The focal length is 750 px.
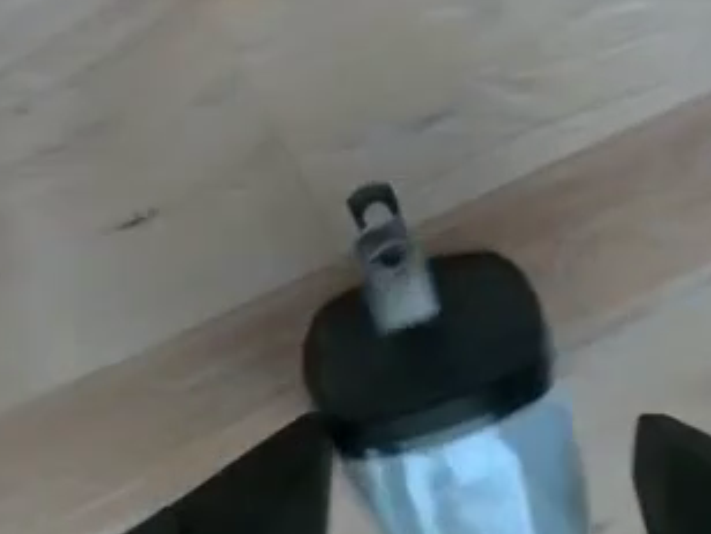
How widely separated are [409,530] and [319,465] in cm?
1.4

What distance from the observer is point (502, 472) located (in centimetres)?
8.5

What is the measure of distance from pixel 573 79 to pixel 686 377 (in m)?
0.06

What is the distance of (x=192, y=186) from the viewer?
10.0 centimetres

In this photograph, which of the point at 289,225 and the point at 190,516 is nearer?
the point at 190,516

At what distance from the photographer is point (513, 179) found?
102 millimetres

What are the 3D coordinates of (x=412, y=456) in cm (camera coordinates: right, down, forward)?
(0.7, 2.2, 8.4)

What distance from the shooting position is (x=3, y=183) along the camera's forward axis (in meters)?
0.10

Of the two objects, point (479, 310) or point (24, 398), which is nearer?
point (479, 310)

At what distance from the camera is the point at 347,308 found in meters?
0.10

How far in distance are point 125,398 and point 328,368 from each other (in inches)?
1.54

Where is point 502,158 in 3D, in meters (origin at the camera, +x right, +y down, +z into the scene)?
(0.020, -0.015, 0.101)

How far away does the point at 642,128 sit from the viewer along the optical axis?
0.10 meters

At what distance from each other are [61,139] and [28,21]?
0.01m

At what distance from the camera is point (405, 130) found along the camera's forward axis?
0.10 m

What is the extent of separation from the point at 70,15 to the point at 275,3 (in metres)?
0.02

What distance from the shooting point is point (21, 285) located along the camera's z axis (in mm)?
105

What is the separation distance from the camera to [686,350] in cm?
11.6

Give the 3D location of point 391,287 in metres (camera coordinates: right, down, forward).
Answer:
(0.004, 0.003, 0.089)
